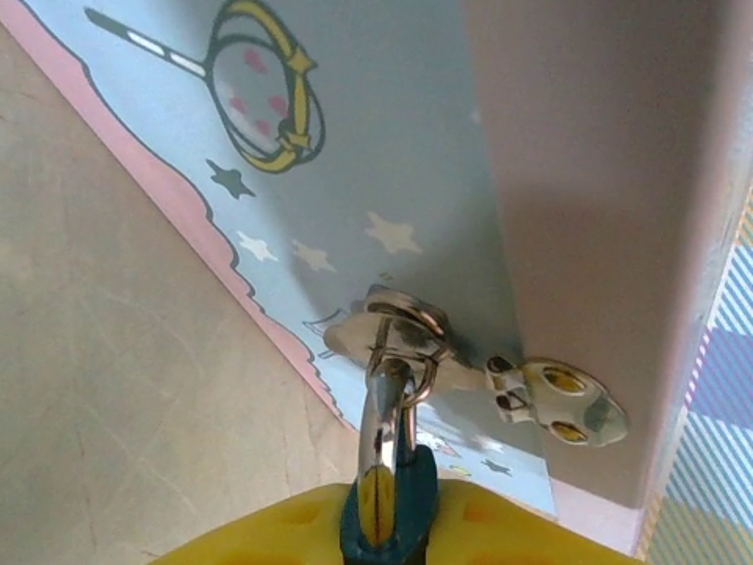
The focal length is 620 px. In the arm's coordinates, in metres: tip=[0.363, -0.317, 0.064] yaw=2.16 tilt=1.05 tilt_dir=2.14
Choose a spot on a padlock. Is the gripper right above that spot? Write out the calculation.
Padlock: pixel (387, 500)
Where the gripper would land: (183, 428)
Gap right in the picture ≈ -0.011 m (as if seen from straight overhead; perspective puts the point's pixel right of the landing spot)
Gap up in the picture ≈ 0.017 m (as if seen from straight overhead; perspective puts the point's pixel below the landing spot)
Picture right, in the arm's axes = (cos(yaw), sin(yaw)) = (cos(2.16), sin(2.16)) = (-0.556, 0.831)
Picture up, in the arm's axes = (-sin(yaw), cos(yaw)) = (-0.831, -0.556)
Move = gap right × picture right + gap up × picture up = -0.011 × (-0.556, 0.831) + 0.017 × (-0.831, -0.556) = (-0.008, -0.019) m
Goal = tip + move = (0.363, -0.317) + (-0.008, -0.019) = (0.355, -0.336) m
Distance to move = √((-0.008)² + (-0.019)²) = 0.021 m
Lined up (within 0.02 m)? 0.021 ≥ 0.02, so no
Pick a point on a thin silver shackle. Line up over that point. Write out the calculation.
Thin silver shackle: pixel (384, 426)
Where the gripper would land: (183, 428)
Gap right in the picture ≈ -0.006 m (as if seen from straight overhead; perspective puts the point's pixel right of the landing spot)
Gap up in the picture ≈ 0.023 m
Picture right, in the arm's axes = (cos(yaw), sin(yaw)) = (cos(2.16), sin(2.16)) = (-0.556, 0.831)
Picture up, in the arm's axes = (-sin(yaw), cos(yaw)) = (-0.831, -0.556)
Move = gap right × picture right + gap up × picture up = -0.006 × (-0.556, 0.831) + 0.023 × (-0.831, -0.556) = (-0.016, -0.018) m
Goal = tip + move = (0.363, -0.317) + (-0.016, -0.018) = (0.347, -0.335) m
Distance to move = √((-0.016)² + (-0.018)²) = 0.024 m
Lined up before the move (within 0.02 m)? 0.024 ≥ 0.02, so no
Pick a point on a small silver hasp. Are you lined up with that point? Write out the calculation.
Small silver hasp: pixel (515, 390)
Where the gripper would land: (183, 428)
Gap right in the picture ≈ 0.007 m
Gap up in the picture ≈ 0.025 m
Picture right, in the arm's axes = (cos(yaw), sin(yaw)) = (cos(2.16), sin(2.16)) = (-0.556, 0.831)
Picture up, in the arm's axes = (-sin(yaw), cos(yaw)) = (-0.831, -0.556)
Move = gap right × picture right + gap up × picture up = 0.007 × (-0.556, 0.831) + 0.025 × (-0.831, -0.556) = (-0.025, -0.008) m
Goal = tip + move = (0.363, -0.317) + (-0.025, -0.008) = (0.338, -0.325) m
Distance to move = √((-0.025)² + (-0.008)²) = 0.026 m
Lined up (within 0.02 m)? 0.026 ≥ 0.02, so no
